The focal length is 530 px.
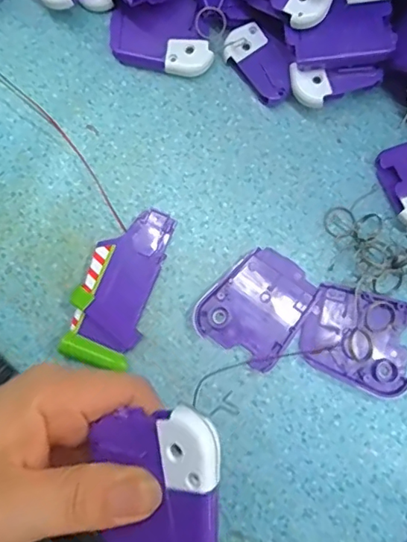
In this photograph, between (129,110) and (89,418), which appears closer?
(89,418)

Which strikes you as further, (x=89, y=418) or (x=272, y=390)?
(x=272, y=390)

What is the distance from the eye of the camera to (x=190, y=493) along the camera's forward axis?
0.663ft

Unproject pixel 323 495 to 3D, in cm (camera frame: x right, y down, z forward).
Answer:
(6.5, 11.8, 29.4)

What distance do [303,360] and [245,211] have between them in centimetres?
9.1

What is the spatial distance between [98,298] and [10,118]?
12.4 centimetres

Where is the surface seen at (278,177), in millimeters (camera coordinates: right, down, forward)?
(46, -57, 310)

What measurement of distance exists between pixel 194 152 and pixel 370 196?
10.9 centimetres

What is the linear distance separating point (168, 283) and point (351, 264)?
0.350 ft

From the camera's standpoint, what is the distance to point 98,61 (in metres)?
0.321

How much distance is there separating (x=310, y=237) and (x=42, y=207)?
0.158 meters

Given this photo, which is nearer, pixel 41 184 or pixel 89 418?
pixel 89 418

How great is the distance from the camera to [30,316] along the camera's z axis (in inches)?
12.23

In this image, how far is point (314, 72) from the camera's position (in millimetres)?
289

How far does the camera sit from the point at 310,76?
29.1cm

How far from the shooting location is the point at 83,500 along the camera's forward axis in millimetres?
204

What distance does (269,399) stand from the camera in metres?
0.300

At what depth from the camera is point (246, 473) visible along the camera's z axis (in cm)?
29.7

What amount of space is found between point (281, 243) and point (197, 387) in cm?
9.3

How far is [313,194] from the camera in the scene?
30.8 cm

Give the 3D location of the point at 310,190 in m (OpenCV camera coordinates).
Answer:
(0.065, -0.049, 0.308)
